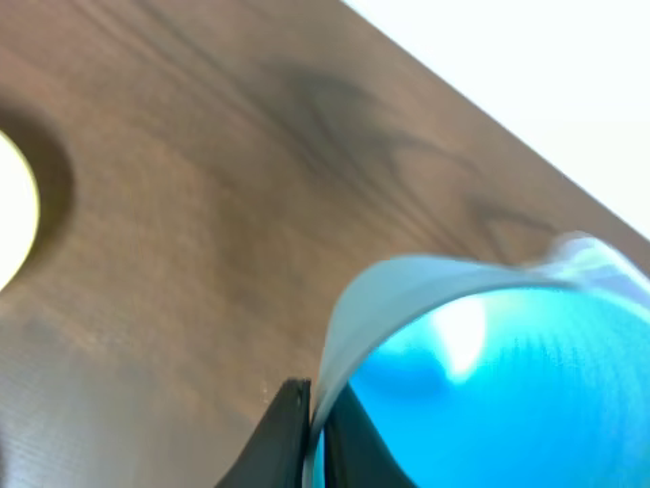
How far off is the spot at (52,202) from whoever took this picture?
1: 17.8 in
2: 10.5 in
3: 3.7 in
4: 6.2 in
2
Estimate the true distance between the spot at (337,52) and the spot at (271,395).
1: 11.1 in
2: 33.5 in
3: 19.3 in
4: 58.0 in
1
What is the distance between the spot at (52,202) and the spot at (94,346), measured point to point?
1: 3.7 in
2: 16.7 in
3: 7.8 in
1
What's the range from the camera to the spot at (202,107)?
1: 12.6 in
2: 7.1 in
1
